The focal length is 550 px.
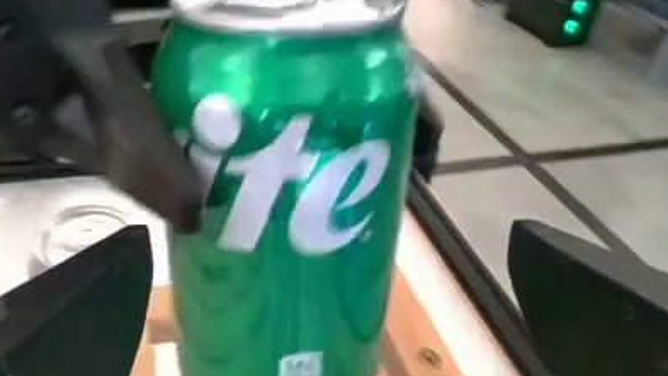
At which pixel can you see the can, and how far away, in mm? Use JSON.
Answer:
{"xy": [286, 194], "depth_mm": 117}

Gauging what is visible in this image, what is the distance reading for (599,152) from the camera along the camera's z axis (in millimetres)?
2407

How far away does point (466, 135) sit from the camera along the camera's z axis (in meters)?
2.376

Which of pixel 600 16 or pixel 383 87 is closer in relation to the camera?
pixel 383 87

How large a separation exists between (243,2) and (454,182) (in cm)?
202.7

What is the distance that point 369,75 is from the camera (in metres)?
0.110

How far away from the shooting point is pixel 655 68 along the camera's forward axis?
314.4cm

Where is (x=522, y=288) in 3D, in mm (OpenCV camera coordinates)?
(35, 19, 108)

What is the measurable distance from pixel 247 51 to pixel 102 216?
0.798ft

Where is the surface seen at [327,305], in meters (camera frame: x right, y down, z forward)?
(-0.002, 0.028, 0.134)

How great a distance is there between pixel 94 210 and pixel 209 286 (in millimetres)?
217

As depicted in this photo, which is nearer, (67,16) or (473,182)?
(67,16)

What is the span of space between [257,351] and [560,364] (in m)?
0.070

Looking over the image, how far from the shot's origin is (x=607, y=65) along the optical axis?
3201mm

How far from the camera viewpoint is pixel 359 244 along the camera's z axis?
130mm

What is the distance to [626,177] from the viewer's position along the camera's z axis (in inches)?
89.29

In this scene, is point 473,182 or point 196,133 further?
point 473,182

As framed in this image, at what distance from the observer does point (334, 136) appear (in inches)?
4.40
